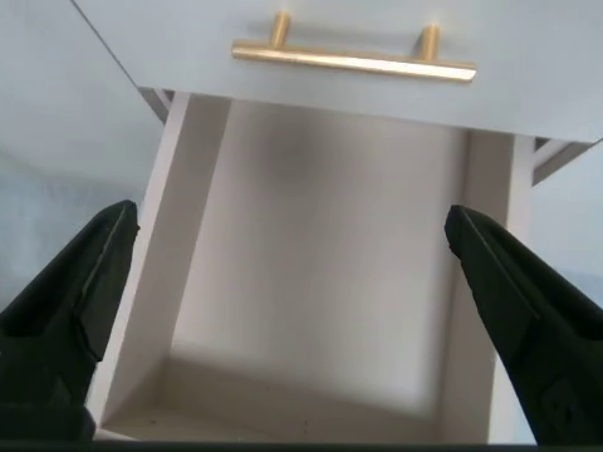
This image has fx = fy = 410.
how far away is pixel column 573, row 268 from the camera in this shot I'd estimate 26.7 in.
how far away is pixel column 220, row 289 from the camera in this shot I'd estimate 20.3 in.
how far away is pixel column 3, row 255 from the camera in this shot I'd estimate 35.3 in.
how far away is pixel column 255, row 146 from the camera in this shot I'd estimate 21.6 in.
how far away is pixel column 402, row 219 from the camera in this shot I'd estimate 20.2 in.
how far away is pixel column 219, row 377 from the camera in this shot I'd estimate 19.3 in.
